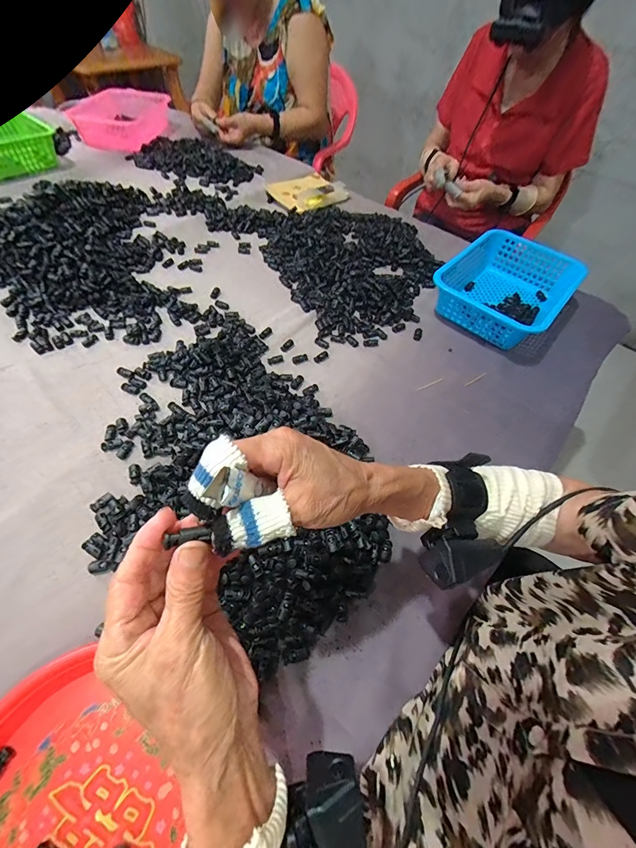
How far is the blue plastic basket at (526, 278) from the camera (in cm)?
69.2
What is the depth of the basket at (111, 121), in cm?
104.7
